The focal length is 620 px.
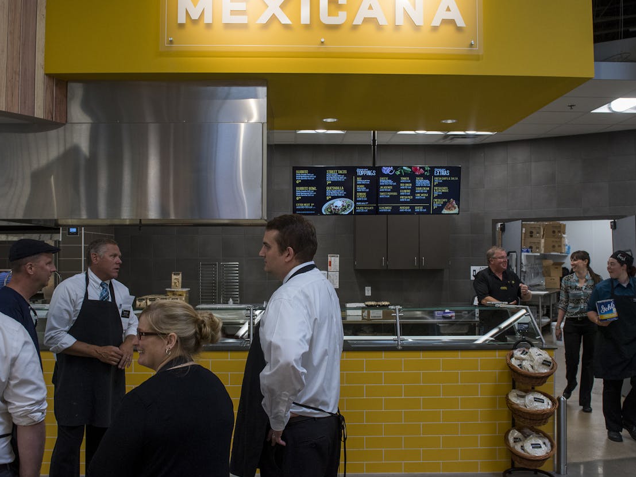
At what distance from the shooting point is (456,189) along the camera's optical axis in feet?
21.2

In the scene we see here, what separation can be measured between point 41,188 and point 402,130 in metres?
3.00

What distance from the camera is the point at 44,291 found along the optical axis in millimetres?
7249

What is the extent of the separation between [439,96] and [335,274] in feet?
17.9

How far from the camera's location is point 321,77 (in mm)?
3886

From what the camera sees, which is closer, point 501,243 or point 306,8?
point 306,8

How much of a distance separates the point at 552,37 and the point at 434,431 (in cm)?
277

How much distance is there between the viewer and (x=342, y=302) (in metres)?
9.56

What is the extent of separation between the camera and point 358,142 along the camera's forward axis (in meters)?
9.58

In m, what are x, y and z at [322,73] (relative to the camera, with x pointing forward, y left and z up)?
(3.80, -0.02, 1.01)

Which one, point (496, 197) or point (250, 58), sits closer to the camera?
point (250, 58)

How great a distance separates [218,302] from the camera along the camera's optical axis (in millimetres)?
9424

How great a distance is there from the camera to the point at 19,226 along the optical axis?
5183 millimetres

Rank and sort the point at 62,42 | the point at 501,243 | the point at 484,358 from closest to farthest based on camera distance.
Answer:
the point at 62,42 → the point at 484,358 → the point at 501,243

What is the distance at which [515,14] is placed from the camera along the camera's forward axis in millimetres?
3844

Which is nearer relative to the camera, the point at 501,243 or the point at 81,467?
the point at 81,467

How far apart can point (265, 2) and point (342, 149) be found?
606 centimetres

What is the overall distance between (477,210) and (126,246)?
5480mm

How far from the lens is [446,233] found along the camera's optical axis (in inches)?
374

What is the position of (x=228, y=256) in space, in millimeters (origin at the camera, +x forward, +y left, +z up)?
(9575, 1383, -280)

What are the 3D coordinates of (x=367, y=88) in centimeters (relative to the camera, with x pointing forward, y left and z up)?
(408, -33, 99)

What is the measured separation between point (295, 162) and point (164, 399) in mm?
8239

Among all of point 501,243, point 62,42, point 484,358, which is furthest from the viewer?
point 501,243
